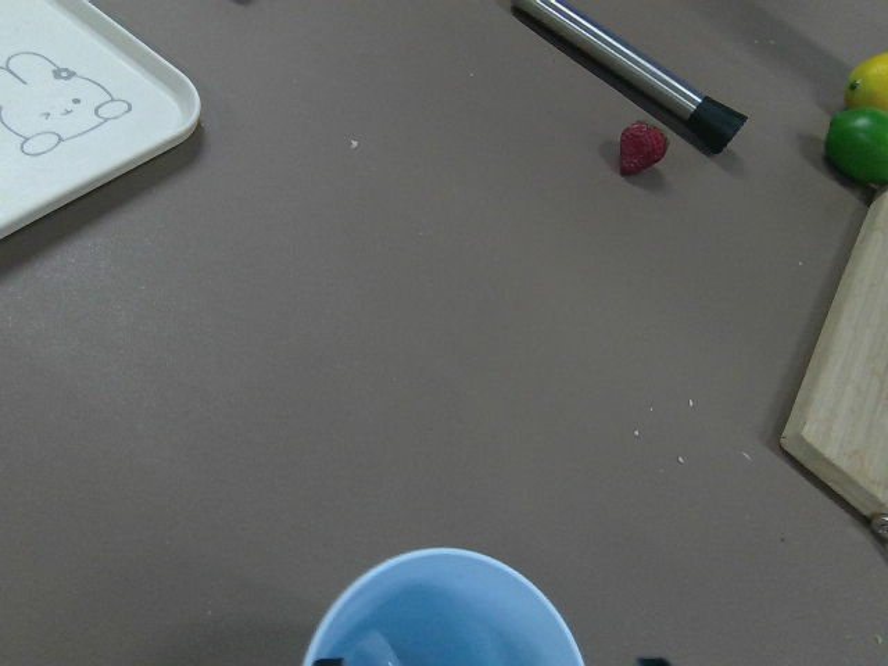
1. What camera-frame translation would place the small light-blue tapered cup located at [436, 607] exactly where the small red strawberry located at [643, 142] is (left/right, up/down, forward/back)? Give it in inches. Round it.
5 in to the right, then 8 in up, then 9 in forward
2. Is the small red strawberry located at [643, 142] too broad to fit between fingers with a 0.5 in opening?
Yes
